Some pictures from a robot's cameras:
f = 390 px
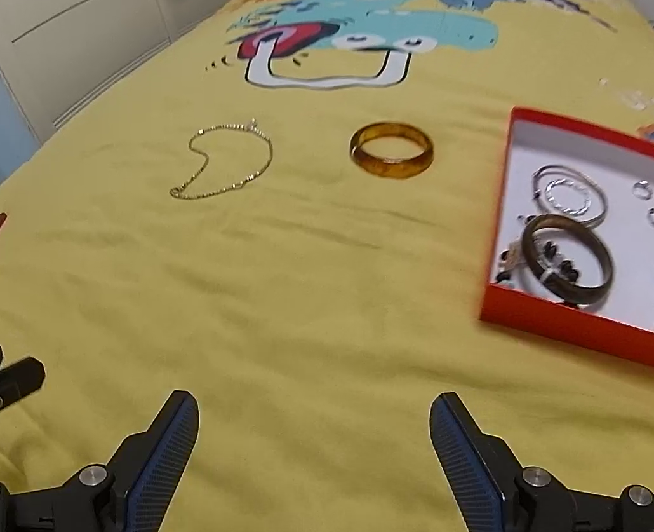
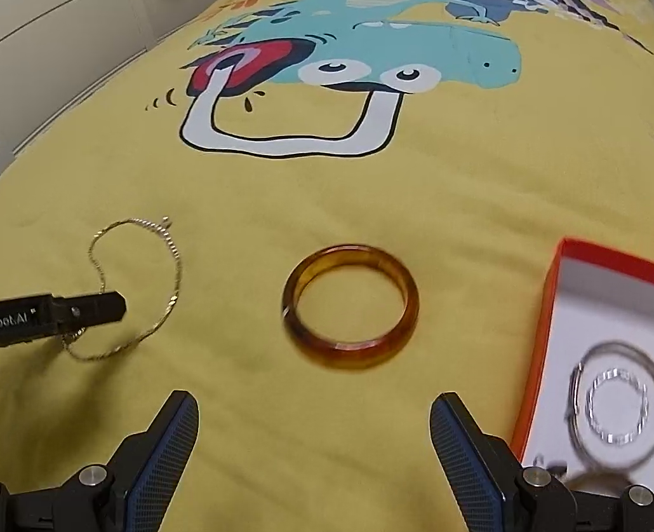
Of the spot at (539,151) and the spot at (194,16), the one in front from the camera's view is the spot at (539,151).
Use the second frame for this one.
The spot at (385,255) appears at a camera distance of 8.9 inches.
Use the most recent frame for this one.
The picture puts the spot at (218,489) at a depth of 6.5 inches.
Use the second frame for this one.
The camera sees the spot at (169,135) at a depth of 15.4 inches.
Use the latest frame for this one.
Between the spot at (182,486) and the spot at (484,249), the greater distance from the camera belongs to the spot at (484,249).
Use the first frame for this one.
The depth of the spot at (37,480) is 7.6 inches.
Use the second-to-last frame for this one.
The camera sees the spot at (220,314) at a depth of 10.4 inches.
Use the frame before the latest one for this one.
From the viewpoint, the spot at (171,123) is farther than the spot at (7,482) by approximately 11.1 inches.
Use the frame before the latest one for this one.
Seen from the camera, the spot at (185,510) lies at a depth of 7.0 inches.
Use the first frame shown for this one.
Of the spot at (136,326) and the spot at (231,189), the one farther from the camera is the spot at (231,189).
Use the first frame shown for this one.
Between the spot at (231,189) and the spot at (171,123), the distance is 8.4 inches.
